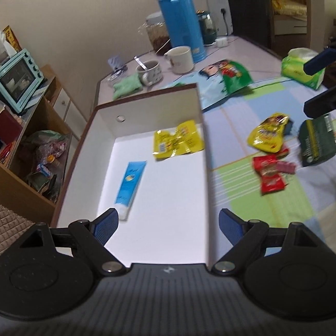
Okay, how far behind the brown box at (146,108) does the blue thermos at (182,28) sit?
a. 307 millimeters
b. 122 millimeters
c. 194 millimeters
b
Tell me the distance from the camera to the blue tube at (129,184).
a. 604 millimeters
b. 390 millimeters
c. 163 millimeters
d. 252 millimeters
b
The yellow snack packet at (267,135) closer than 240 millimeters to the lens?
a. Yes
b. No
b
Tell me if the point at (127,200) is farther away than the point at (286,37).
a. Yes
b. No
b
